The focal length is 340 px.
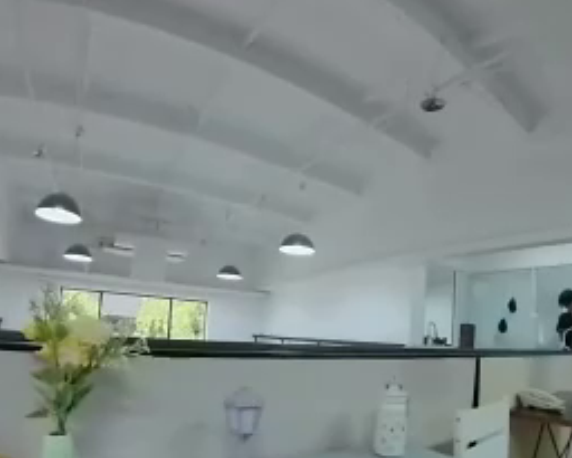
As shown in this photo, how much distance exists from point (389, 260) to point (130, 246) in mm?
4257

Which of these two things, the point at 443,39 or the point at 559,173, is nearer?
the point at 443,39

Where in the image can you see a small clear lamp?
(244, 436)

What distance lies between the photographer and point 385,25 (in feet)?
9.32

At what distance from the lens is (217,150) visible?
4768 mm

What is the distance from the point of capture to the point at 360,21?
2.87m

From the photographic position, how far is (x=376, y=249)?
4974mm

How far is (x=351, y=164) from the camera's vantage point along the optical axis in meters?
5.09

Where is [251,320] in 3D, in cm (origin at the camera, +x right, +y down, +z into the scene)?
(-59.4, 146.5, 540.6)

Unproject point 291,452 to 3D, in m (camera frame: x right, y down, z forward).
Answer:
(-0.004, 0.509, 0.667)

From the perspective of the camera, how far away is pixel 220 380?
0.65 metres

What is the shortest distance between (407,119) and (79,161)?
4385 millimetres

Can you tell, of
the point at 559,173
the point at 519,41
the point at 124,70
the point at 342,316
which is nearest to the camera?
the point at 519,41

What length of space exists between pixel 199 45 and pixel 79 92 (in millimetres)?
1628

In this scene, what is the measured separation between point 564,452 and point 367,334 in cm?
364.7

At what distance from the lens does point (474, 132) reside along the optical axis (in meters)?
3.86

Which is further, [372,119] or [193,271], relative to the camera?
[193,271]

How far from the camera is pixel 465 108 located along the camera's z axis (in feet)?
11.57
